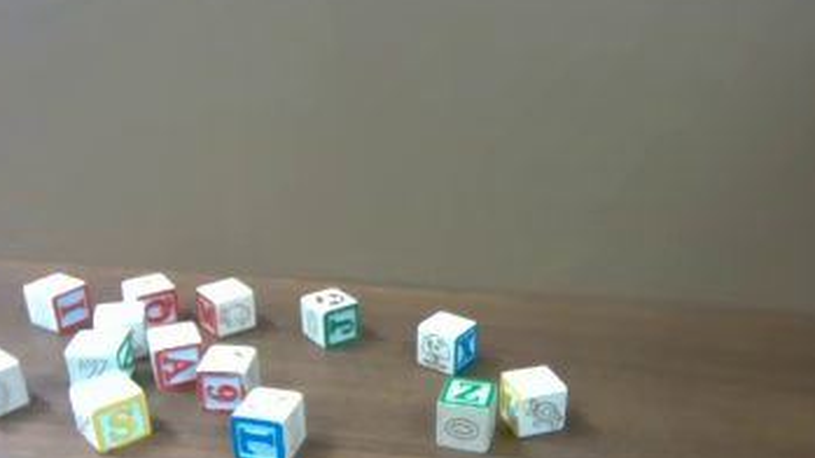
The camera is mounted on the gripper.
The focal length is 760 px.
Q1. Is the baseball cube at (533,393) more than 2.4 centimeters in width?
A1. yes

